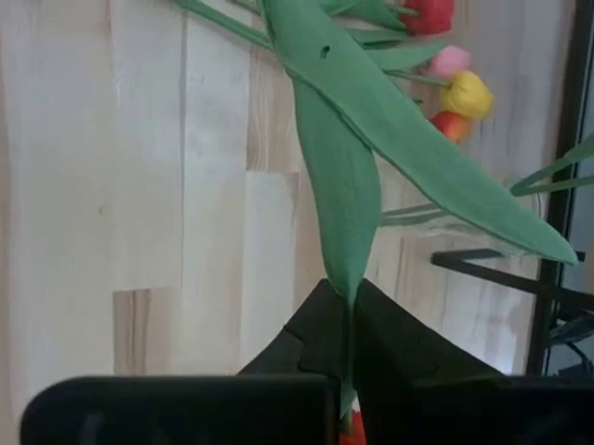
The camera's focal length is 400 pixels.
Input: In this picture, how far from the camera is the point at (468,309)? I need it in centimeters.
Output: It's 43.9 cm away.
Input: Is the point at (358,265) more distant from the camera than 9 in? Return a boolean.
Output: False
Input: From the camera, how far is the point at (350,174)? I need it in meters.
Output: The point at (350,174) sits about 0.096 m away.
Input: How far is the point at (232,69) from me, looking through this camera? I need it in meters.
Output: Its depth is about 0.272 m.
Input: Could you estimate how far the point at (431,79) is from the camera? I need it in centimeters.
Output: The point at (431,79) sits about 33.1 cm away.
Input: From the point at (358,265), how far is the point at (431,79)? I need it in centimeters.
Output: Just about 28.4 cm.
